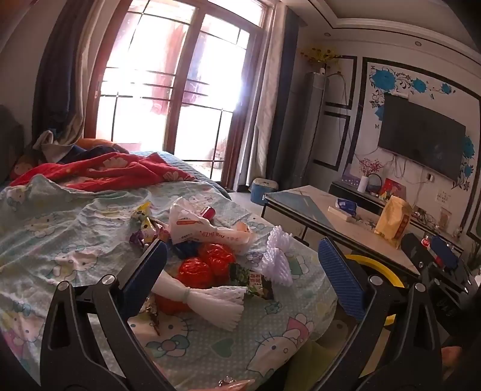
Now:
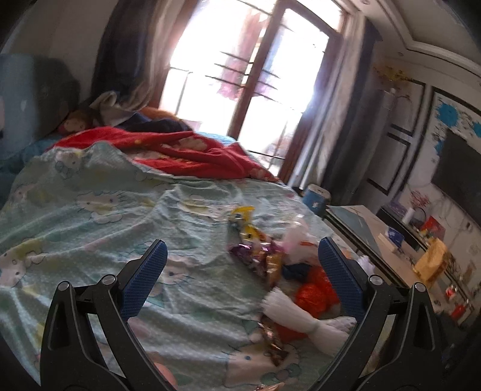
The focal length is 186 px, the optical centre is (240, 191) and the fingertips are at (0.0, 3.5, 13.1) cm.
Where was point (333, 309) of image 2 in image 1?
[222, 279]
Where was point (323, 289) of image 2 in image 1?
[207, 261]
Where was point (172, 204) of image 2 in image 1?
[90, 213]
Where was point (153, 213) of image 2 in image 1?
[74, 222]
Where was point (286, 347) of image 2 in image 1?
[172, 319]
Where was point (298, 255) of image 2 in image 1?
[178, 233]
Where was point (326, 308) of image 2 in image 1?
[213, 279]
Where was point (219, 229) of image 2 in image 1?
[124, 225]
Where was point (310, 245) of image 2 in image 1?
[193, 223]
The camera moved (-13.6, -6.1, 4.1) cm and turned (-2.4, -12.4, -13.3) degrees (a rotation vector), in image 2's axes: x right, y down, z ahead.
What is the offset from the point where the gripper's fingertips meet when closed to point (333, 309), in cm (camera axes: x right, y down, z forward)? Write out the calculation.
Same point in image 1: (222, 279)
Lens distortion: too large to triangulate
Estimated depth ≈ 21.3 cm
Right of the camera ≈ 14.0 cm
Down from the camera ≈ 17.7 cm
From the fingertips = (right, down, depth) - fingertips = (14.0, 17.7, 21.3) - (0.0, 3.5, 13.1) = (14.0, 14.2, 8.2) cm
Is that point where the fingertips would close? no
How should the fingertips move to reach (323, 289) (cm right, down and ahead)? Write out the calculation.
Same point in image 1: (207, 261)
Lens distortion: too large to triangulate
Estimated depth ≈ 22.7 cm
Right of the camera ≈ 12.2 cm
Down from the camera ≈ 14.5 cm
From the fingertips = (right, down, depth) - fingertips = (12.2, 14.5, 22.7) - (0.0, 3.5, 13.1) = (12.2, 11.0, 9.6) cm
Is that point where the fingertips would close? no
